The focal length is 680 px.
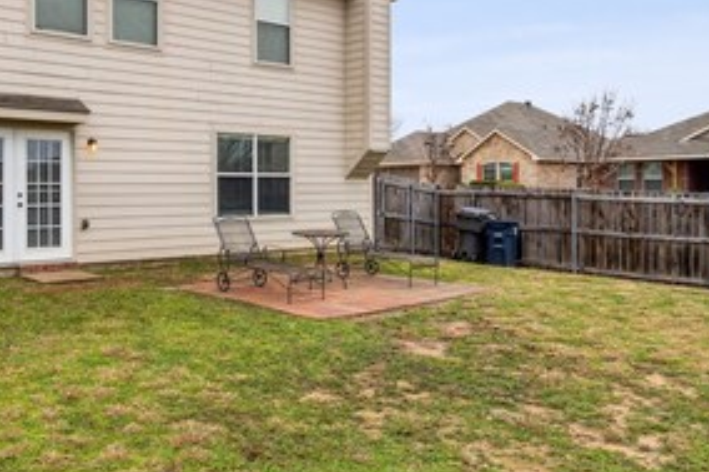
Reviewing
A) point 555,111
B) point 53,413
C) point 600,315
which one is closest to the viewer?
point 53,413

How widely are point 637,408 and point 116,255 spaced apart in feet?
25.6

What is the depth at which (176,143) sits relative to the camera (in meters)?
11.2

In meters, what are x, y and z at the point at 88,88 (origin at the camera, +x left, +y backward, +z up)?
(4.17, -9.96, 2.31)

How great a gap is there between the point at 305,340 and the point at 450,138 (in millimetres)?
35680

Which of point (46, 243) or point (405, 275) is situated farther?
point (405, 275)

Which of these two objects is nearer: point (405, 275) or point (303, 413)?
point (303, 413)

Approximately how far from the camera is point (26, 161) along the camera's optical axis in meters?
9.36

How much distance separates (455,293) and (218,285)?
3256 millimetres

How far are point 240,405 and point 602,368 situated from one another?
330 cm

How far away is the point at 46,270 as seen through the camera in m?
9.54

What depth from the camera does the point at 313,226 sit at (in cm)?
1358

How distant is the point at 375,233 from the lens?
15566mm

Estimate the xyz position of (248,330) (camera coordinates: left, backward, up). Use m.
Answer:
(1.09, -6.76, -0.94)

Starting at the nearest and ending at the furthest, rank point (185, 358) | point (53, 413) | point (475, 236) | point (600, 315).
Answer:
point (53, 413) → point (185, 358) → point (600, 315) → point (475, 236)

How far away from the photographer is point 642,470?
4.18 m

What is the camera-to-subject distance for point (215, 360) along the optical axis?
5.63 metres

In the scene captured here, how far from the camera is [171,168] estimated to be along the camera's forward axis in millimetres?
11183

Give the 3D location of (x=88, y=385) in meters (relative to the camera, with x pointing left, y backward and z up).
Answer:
(1.95, -4.75, -1.10)

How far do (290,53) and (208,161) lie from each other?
2.86 meters

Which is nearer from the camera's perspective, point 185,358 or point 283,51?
point 185,358

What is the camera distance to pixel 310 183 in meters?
13.5

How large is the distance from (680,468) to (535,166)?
32674mm
